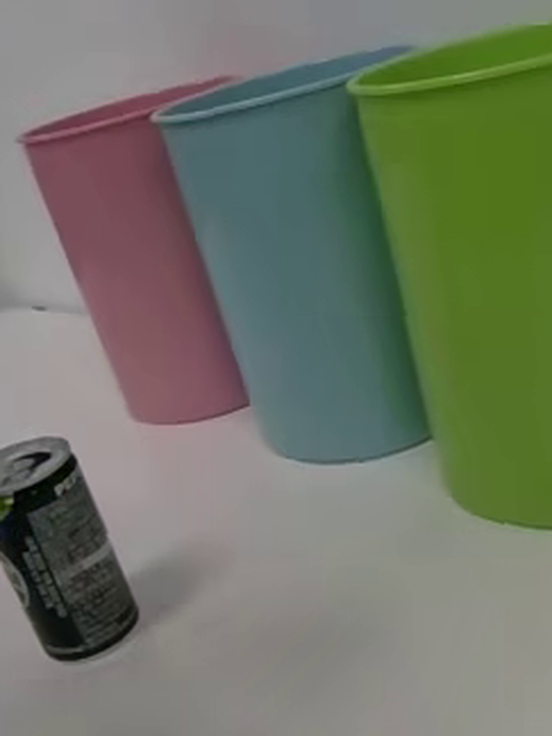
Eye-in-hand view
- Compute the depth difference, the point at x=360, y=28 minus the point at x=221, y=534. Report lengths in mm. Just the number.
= 94
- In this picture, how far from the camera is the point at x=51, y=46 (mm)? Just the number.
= 864
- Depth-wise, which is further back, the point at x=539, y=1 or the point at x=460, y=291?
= point at x=539, y=1
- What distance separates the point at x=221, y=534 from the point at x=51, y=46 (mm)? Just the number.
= 549
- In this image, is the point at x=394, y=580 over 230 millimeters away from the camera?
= Yes.
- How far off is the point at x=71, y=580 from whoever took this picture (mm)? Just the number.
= 428
